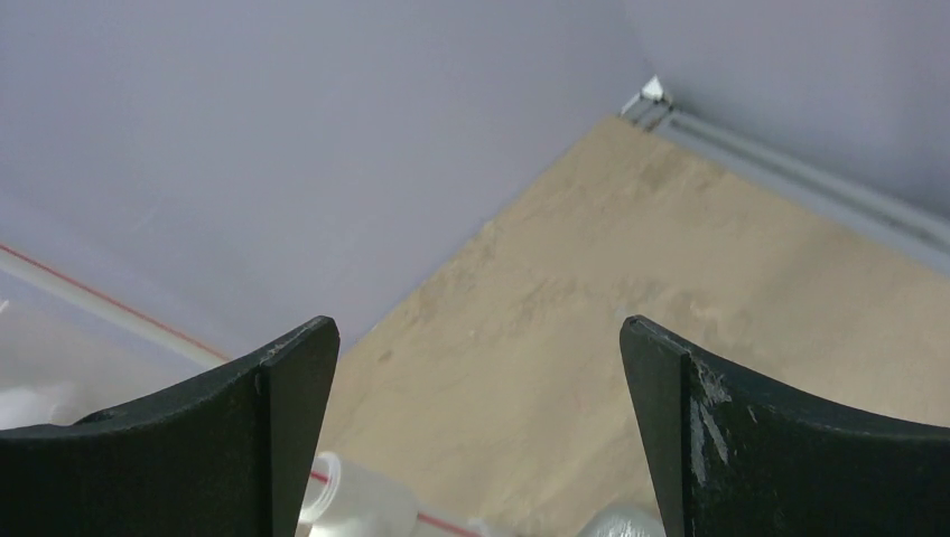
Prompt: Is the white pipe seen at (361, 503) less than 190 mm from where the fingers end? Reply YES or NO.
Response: YES.

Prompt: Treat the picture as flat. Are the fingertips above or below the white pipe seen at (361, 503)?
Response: Above.

